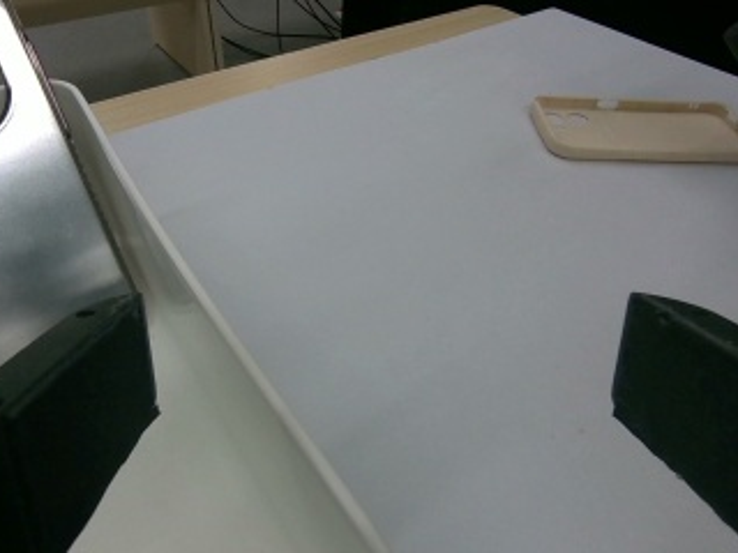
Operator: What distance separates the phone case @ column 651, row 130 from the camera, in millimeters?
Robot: 421 mm
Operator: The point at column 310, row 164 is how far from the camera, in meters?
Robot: 0.355 m
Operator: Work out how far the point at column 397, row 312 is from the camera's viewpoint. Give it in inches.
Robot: 10.5 in
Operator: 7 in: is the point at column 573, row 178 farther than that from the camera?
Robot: Yes
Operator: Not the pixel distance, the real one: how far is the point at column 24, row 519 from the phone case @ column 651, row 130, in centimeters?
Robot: 47.7 cm
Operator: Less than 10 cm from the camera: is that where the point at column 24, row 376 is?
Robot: Yes
